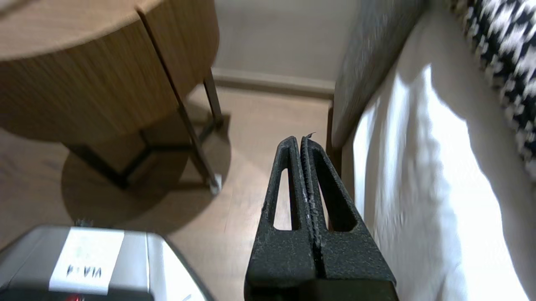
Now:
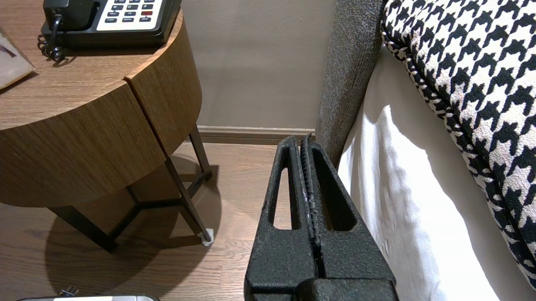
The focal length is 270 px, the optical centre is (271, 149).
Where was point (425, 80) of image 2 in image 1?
[487, 40]
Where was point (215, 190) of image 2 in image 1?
[225, 139]
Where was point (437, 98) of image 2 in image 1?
[498, 66]
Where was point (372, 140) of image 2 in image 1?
[403, 103]
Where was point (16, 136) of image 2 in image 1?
[20, 67]
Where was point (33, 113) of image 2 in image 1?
[37, 43]
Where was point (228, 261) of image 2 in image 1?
[235, 209]
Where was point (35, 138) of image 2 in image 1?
[41, 71]
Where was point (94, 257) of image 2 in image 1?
[106, 192]
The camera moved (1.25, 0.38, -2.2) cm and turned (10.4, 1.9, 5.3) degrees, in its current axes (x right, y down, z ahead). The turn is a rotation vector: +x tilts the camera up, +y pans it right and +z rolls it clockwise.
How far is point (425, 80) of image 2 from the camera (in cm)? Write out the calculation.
Match in image 1: (487, 40)
Lens distortion: small
With the camera's turn undone = (487, 40) rotated by (-10.4, -1.9, -5.3) degrees = (453, 78)
Disparity in x = 453 - 425 = 28 px
Pixels from centre = 453 - 271 = 182 px
Depth = (focal length * move right - pixels from centre * move ahead) / disparity = (270 * 1.25 - 182 * (-2.2)) / 28 = (337.5 - (-400.4)) / 28 = 737.9 / 28 = 26.4 cm
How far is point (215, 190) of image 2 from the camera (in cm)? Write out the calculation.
Match in image 1: (225, 139)
Lens distortion: small
With the camera's turn undone = (225, 139) rotated by (-10.4, -1.9, -5.3) degrees = (217, 193)
Disparity in y = 193 - 190 = 3 px, too small to triangulate
Depth by eye ~ 91.1 cm
